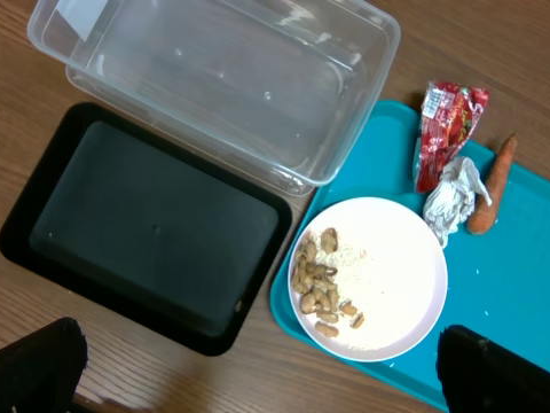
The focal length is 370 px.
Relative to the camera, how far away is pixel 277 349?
433 millimetres

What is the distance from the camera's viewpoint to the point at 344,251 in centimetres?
43.7

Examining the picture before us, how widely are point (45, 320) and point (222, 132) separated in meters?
0.294

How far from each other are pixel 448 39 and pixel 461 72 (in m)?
0.046

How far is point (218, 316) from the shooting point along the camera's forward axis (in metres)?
0.427

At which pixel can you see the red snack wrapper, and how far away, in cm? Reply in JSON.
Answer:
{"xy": [449, 131], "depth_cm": 43.3}

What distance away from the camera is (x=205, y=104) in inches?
17.29

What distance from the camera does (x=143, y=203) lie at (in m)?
0.425

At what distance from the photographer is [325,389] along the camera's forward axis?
0.437 m

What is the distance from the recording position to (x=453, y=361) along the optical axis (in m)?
0.090

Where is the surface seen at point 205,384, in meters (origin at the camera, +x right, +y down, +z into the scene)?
(-0.080, 0.204, 0.422)

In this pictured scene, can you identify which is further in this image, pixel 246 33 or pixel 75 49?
pixel 246 33

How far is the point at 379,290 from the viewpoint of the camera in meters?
0.443

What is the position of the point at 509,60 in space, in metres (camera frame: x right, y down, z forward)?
(0.304, -0.190, 0.490)

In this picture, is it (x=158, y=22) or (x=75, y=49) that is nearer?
(x=75, y=49)

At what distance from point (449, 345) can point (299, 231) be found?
1.110 feet

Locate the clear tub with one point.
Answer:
(354, 109)

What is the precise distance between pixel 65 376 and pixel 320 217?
359 millimetres
